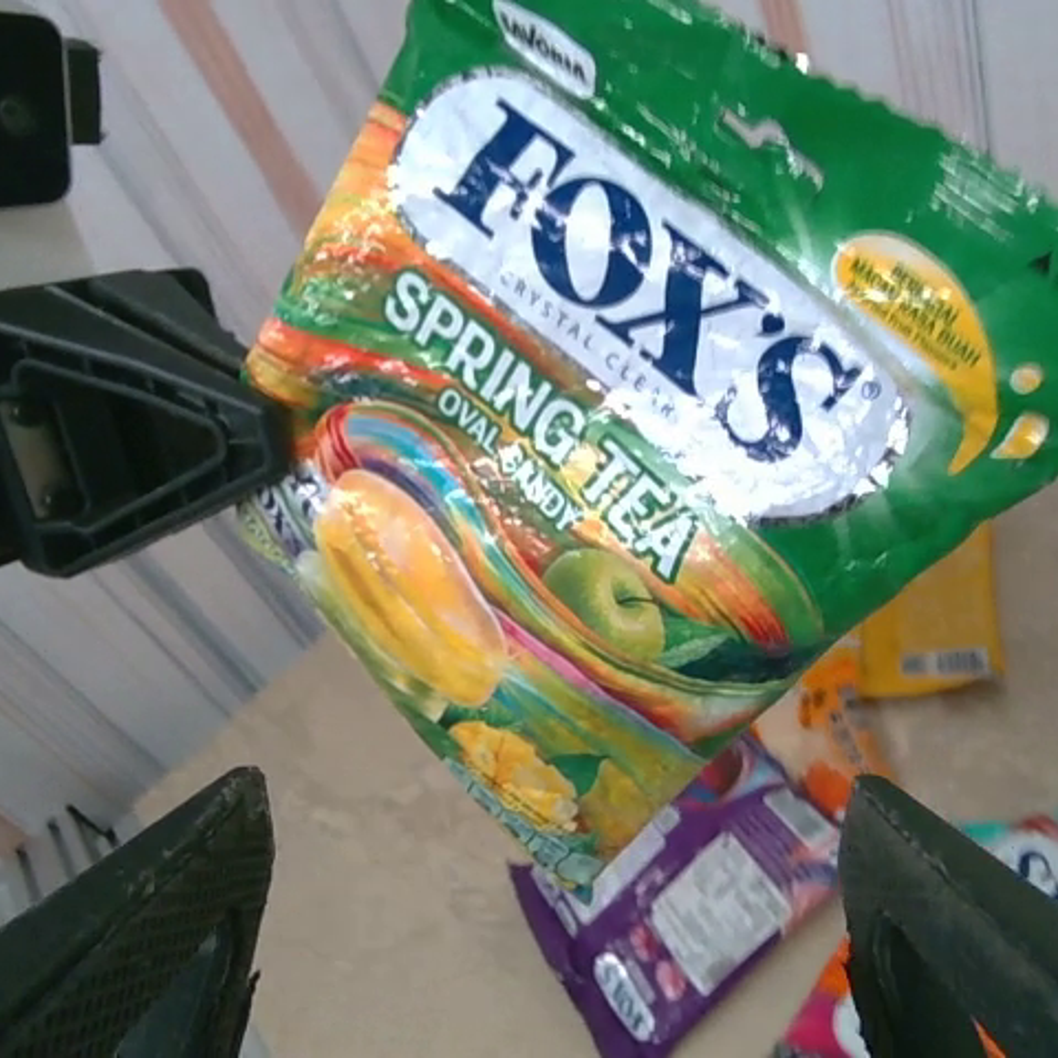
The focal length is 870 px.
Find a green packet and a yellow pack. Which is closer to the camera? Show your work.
Green packet: pixel (660, 347), depth ≈ 14.5 cm
Yellow pack: pixel (935, 640), depth ≈ 50.7 cm
Comparison: 14.5 < 50.7
Answer: green packet
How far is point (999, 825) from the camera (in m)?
0.403
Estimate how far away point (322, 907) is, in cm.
56.0
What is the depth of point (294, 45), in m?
0.725
